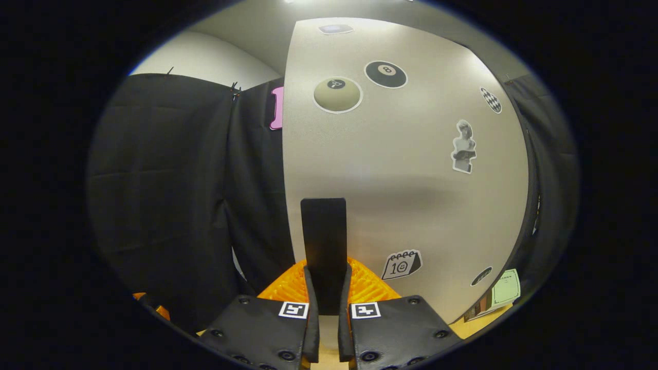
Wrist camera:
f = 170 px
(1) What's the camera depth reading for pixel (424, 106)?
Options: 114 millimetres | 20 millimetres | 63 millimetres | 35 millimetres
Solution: 114 millimetres
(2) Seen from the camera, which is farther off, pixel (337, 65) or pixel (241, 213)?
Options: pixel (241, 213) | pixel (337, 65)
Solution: pixel (241, 213)
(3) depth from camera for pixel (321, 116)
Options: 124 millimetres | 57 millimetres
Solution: 124 millimetres
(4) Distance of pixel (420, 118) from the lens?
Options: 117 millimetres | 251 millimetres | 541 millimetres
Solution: 117 millimetres
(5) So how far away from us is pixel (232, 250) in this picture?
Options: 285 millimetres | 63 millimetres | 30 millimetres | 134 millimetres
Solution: 285 millimetres
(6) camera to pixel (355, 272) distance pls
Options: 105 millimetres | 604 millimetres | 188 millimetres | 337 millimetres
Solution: 105 millimetres
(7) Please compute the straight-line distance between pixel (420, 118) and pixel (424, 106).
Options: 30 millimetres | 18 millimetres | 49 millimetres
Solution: 18 millimetres
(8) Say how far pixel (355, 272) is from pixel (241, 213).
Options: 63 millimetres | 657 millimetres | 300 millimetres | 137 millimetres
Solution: 300 millimetres
